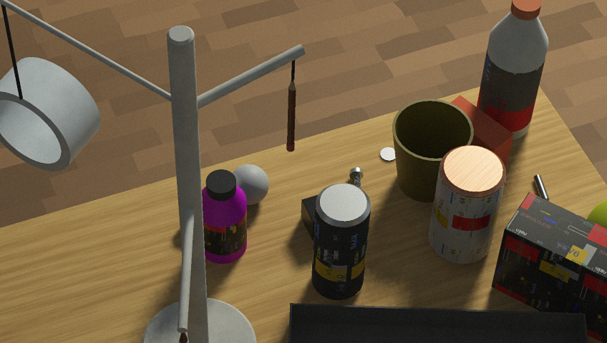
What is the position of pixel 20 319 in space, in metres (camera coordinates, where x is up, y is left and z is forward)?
(-0.148, 0.283, 1.429)

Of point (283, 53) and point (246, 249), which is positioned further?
point (246, 249)

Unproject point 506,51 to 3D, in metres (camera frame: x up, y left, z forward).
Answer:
(0.125, -0.211, 1.490)

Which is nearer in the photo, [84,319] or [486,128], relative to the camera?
[84,319]

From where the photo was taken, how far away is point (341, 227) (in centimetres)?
135.1

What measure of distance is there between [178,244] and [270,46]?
1.23 metres

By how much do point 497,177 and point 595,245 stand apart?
0.378ft

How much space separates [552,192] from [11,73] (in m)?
0.61

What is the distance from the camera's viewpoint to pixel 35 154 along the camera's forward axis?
131.8cm

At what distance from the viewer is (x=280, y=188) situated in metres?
1.54

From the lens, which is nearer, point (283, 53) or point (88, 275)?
point (283, 53)

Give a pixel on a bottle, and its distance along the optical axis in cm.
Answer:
(514, 67), 149.8 cm

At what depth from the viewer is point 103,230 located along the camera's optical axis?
1501 millimetres

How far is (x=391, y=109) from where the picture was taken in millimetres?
2588

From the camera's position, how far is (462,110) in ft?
4.93

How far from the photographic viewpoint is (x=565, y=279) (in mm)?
1392

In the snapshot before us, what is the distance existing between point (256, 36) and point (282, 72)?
0.337 ft

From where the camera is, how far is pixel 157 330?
4.623 ft
